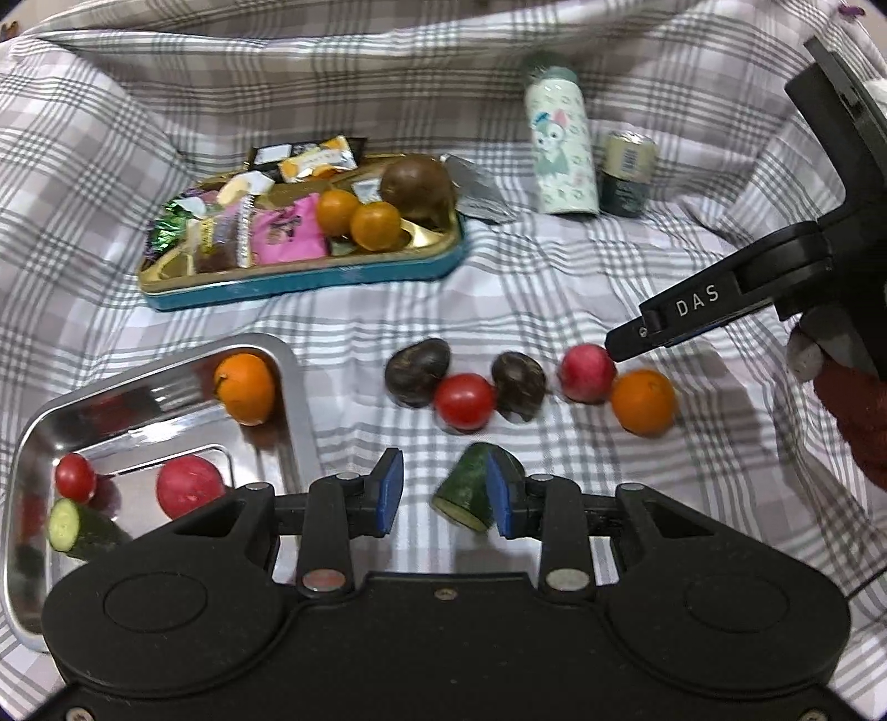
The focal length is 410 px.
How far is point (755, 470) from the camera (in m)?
0.214
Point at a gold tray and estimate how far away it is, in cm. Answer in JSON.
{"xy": [173, 271], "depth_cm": 29.7}
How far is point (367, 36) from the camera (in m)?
0.319
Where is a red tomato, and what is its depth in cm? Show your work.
Position in the image: (463, 399)
Edges: (434, 402), (495, 402)
Size in pixels = 495 - 434 = 61 px
Physical size ≈ 3.4 cm
Depth = focal length × physical size / size in pixels = 410 × 3.4 / 61 = 22.9 cm
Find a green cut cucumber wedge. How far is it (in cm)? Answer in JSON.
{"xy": [460, 497], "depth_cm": 18.4}
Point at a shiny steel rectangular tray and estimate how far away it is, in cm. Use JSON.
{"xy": [158, 411], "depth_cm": 23.4}
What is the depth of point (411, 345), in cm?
27.1
